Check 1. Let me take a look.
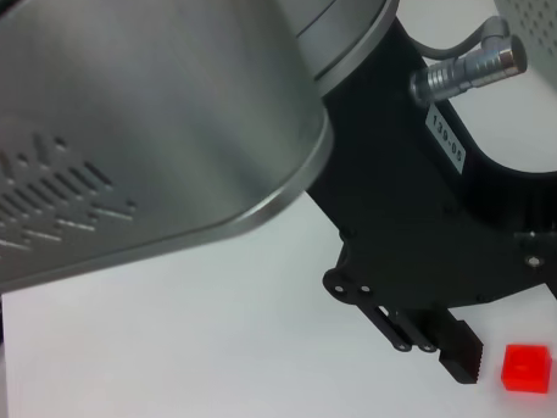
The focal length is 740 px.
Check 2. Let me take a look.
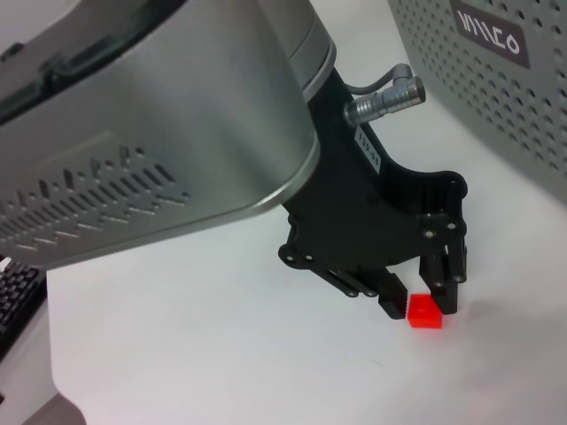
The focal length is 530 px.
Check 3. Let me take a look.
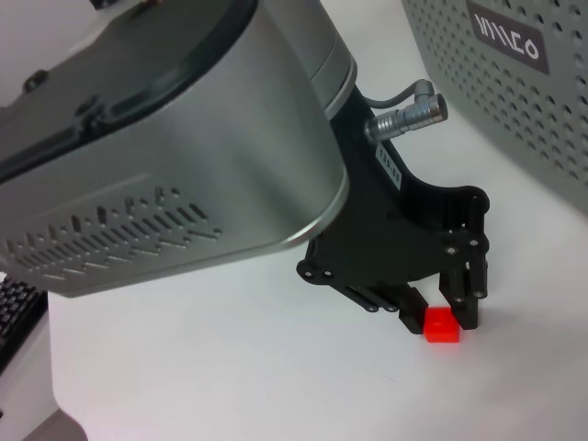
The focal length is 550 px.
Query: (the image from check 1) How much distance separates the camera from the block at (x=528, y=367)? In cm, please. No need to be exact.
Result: Close to 27 centimetres.
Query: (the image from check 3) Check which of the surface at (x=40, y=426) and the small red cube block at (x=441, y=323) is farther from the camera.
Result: The surface at (x=40, y=426), I'd say.
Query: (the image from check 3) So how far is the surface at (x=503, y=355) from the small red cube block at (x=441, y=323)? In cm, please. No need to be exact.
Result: Roughly 3 centimetres.
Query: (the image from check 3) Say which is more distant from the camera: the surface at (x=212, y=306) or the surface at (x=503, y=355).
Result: The surface at (x=212, y=306) is further away.
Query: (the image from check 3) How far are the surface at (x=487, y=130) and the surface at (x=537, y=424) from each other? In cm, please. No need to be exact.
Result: Best guess: 17 centimetres.
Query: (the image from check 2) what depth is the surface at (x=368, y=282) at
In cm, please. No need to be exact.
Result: Approximately 25 centimetres.
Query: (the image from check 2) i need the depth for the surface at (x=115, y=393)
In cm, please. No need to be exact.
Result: Approximately 35 centimetres.
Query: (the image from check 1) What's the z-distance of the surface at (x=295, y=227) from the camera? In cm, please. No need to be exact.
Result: Somewhere near 40 centimetres.
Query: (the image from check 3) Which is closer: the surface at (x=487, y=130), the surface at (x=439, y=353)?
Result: Pretty sure it's the surface at (x=439, y=353).
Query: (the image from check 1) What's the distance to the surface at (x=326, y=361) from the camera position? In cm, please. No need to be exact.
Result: Approximately 33 centimetres.
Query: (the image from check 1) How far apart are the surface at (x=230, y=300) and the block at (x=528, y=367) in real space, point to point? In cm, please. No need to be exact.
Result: 17 centimetres or so.
